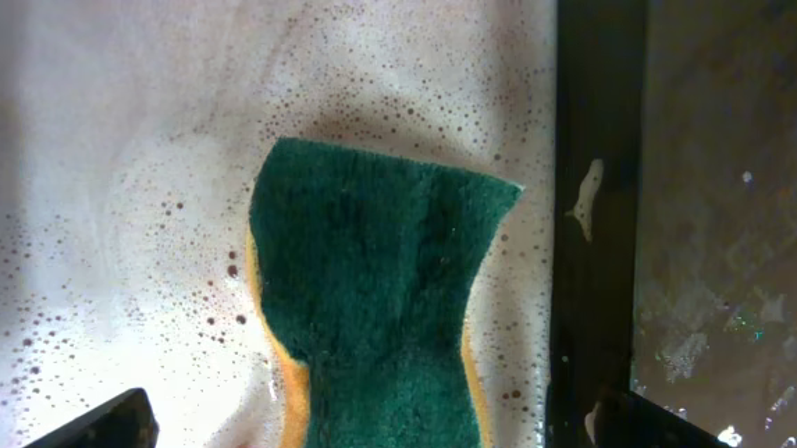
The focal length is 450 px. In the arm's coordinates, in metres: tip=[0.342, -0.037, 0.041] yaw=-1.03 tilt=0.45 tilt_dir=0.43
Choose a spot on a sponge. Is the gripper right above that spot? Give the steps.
Sponge: at (373, 223)
Going straight down, the gripper lands at: (369, 386)
Gap right in the picture ≈ 0.000 m
Gap up in the picture ≈ 0.041 m
Picture right, in the arm's axes = (cos(yaw), sin(yaw)) = (cos(-1.03), sin(-1.03)) = (0.515, -0.857)
Picture up, in the arm's axes = (-sin(yaw), cos(yaw)) = (0.857, 0.515)
Move = gap right × picture right + gap up × picture up = 0.000 × (0.515, -0.857) + 0.041 × (0.857, 0.515) = (0.035, 0.021) m
Goal = tip + move = (0.342, -0.037) + (0.035, 0.021) = (0.377, -0.016) m
Length of the move = √(0.035² + 0.021²) = 0.041 m
Lined up (within 0.02 m)? 0.041 ≥ 0.02, so no
